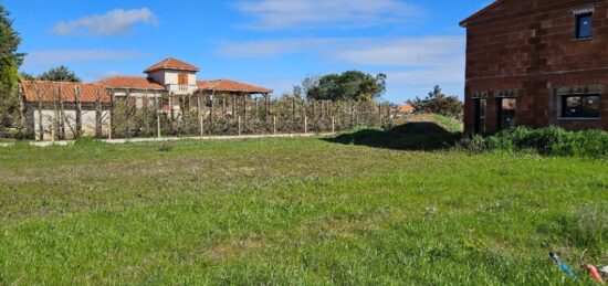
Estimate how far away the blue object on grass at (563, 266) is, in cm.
460.4
